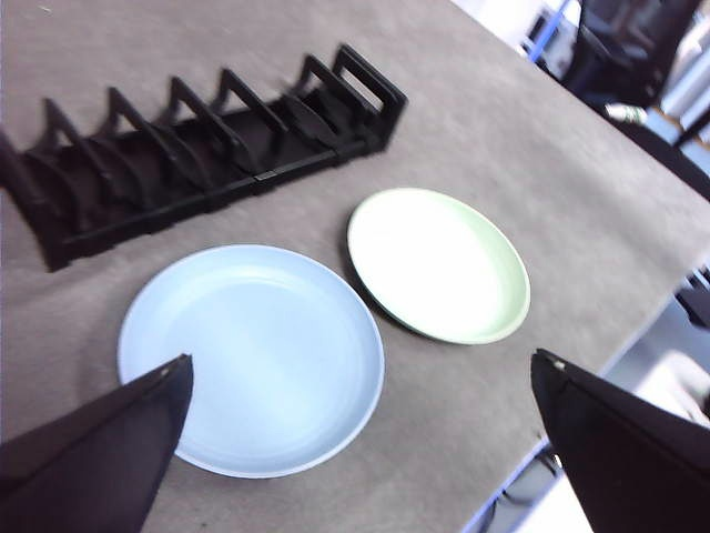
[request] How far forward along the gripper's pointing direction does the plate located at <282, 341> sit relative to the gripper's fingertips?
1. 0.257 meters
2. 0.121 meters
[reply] 1
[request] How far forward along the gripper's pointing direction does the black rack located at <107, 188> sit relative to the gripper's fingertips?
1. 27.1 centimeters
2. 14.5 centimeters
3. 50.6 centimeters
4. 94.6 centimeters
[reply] 1
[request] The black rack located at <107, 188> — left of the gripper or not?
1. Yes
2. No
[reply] 1
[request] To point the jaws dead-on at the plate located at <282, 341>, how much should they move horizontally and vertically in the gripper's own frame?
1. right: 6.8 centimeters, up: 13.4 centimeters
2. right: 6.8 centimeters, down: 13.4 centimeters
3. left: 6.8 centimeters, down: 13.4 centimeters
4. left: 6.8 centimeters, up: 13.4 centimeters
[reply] 3
